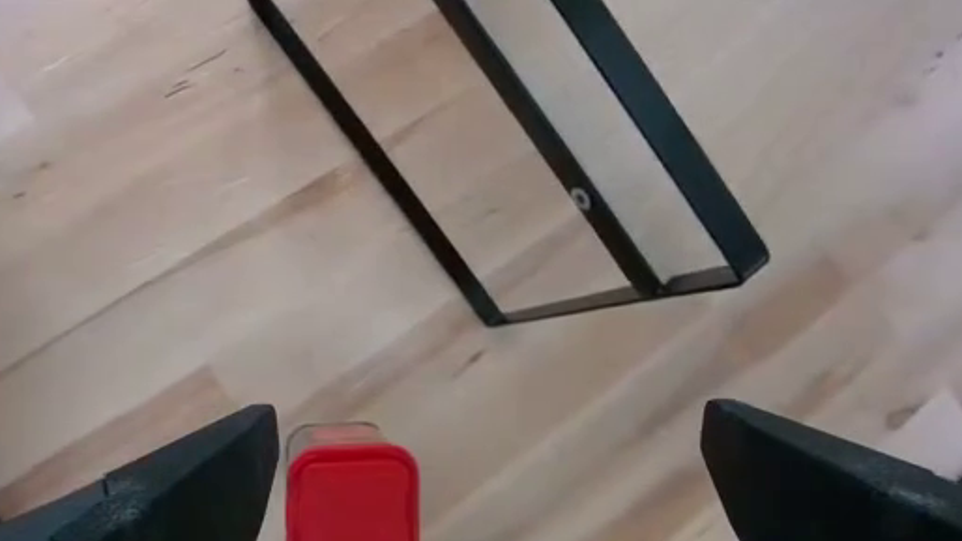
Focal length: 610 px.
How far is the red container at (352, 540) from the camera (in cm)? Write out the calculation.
Real size ≈ 4.7 cm
Opposite edges: (285, 528), (418, 528)
Size in the image = 418 − 285 = 133 px
Depth = focal length × real size ÷ size in the image = 610 × 4.7 ÷ 133 = 21.6 cm
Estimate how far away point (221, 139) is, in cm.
29.2
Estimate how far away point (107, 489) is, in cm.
7.2
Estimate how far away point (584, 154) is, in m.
0.170
